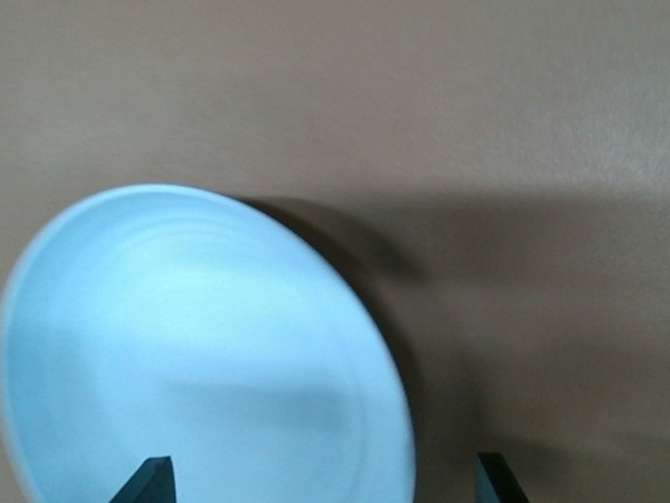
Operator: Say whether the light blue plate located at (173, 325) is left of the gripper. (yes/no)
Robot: Yes.
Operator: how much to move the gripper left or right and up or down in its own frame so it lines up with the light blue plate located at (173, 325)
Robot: Left: 7.5 cm / up: 2.9 cm.
